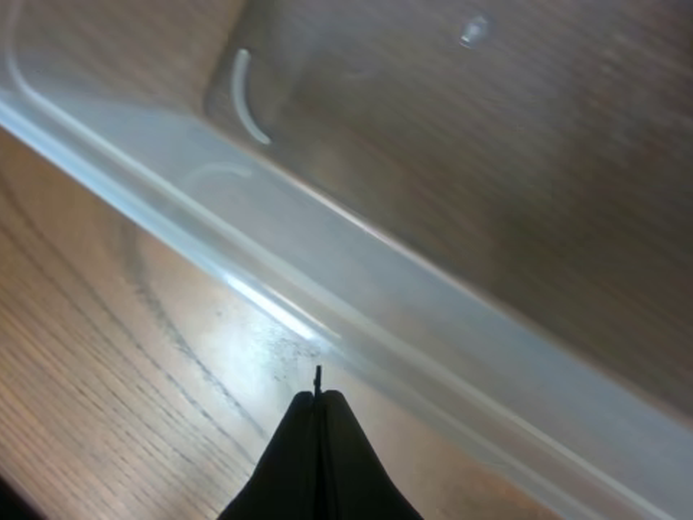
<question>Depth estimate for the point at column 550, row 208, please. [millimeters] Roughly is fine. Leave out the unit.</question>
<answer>171</answer>
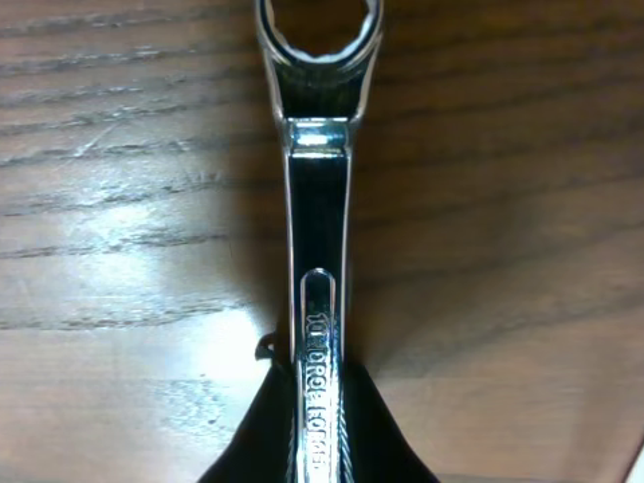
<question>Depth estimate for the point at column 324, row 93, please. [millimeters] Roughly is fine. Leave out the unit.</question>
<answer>66</answer>
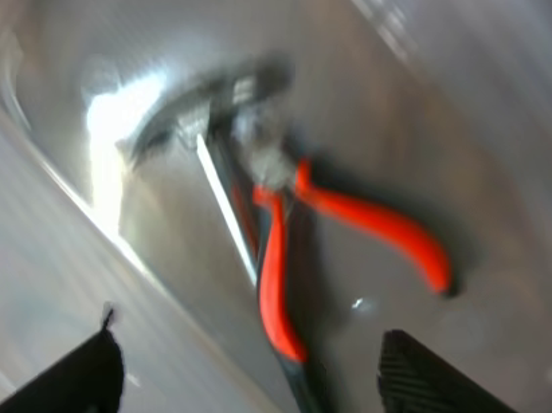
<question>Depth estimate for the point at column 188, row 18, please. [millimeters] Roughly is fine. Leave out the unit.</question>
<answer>176</answer>
